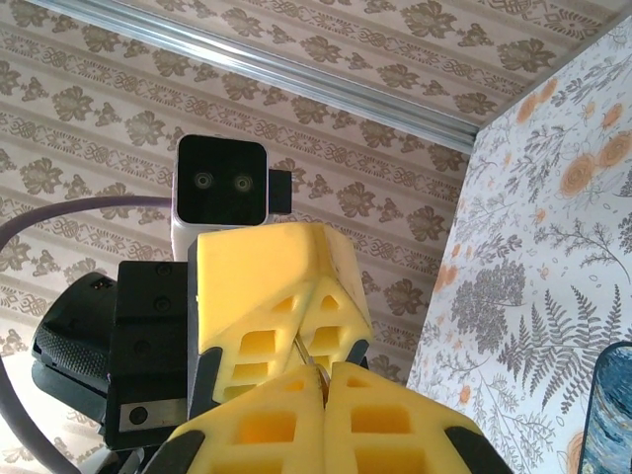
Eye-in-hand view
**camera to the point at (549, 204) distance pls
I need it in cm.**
37.9cm

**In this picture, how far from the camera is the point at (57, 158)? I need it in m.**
0.682m

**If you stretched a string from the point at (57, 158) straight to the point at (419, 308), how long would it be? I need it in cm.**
70.2cm

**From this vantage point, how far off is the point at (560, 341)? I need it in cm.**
30.7cm

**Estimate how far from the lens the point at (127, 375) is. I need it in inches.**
5.4in

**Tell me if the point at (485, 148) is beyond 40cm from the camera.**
yes

